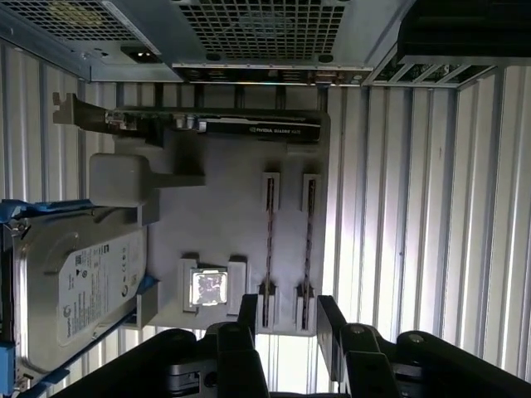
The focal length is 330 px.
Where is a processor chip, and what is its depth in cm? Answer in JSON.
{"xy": [209, 287], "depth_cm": 31.1}
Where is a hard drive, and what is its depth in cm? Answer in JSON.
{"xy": [84, 290], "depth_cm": 22.6}
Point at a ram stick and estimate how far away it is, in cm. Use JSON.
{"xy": [270, 249], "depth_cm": 30.9}
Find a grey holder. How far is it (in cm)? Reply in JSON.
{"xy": [225, 215], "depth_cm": 31.2}
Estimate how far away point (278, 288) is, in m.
0.314
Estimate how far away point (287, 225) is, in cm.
30.9
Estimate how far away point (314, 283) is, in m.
0.314
